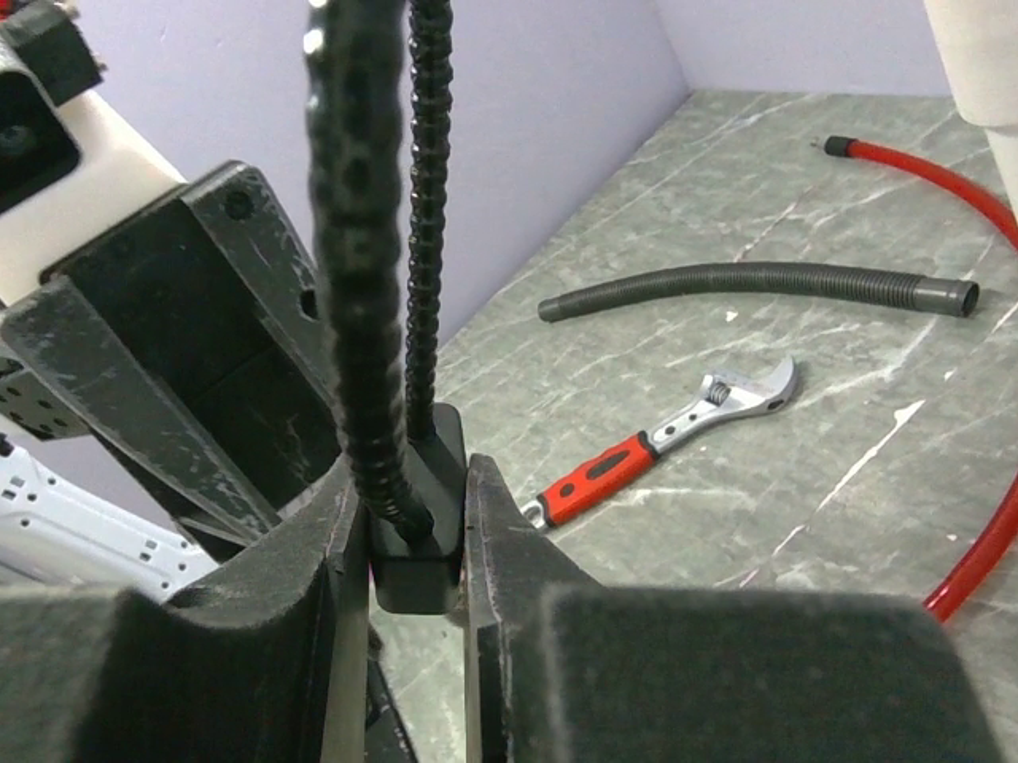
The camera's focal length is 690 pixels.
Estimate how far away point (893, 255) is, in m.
0.534
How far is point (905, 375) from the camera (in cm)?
46.6
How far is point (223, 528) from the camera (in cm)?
19.2
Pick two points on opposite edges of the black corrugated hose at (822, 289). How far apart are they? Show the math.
Real size ≈ 36.1 cm
Edge pixels: (566, 293), (977, 287)
Size in pixels = √((977 - 566)² + (293 - 287)²) = 411 px
